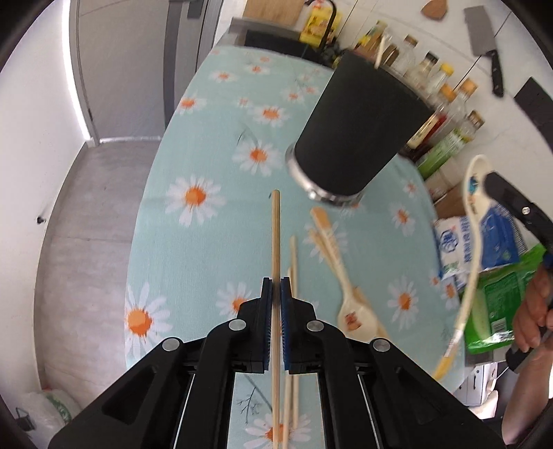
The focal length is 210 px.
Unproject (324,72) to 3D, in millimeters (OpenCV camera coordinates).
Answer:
(140, -475, 501)

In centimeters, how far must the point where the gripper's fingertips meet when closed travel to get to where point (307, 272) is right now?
8.0

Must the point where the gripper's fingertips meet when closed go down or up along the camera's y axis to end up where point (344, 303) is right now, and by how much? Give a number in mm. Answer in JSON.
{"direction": "down", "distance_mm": 37}

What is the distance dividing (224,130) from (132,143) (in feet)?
4.77

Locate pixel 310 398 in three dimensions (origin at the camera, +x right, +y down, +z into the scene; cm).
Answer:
(2.9, 15.2, 14.9)

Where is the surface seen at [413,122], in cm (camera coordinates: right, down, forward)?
(12.4, -9.8, 14.7)

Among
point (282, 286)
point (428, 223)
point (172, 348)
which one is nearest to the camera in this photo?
point (172, 348)

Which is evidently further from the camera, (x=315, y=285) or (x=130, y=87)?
(x=130, y=87)

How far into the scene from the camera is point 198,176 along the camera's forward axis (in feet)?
0.71

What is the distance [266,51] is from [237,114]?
411 millimetres

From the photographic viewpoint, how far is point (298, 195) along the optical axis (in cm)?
24.4

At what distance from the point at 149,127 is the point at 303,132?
4.649 feet

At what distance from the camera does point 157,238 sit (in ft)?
0.57

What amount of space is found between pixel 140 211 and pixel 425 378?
23.7cm

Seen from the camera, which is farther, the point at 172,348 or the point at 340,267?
the point at 340,267

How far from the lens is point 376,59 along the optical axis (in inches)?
4.89

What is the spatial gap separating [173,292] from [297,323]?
124 mm

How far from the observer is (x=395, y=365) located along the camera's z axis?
0.169 feet

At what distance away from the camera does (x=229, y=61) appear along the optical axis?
376mm

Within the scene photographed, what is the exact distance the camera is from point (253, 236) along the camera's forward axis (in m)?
0.20

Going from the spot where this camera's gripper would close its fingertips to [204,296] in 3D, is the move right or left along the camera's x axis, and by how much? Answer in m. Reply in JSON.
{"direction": "left", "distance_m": 0.061}

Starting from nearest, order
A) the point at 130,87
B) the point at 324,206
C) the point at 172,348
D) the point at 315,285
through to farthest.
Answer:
the point at 172,348, the point at 315,285, the point at 324,206, the point at 130,87

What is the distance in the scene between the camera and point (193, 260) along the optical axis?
17.7 centimetres

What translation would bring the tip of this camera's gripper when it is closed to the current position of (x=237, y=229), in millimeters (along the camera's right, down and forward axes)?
(-38, -37, 73)

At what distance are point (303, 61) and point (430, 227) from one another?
59.4 centimetres

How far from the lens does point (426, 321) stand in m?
0.22

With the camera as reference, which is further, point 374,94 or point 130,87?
point 130,87
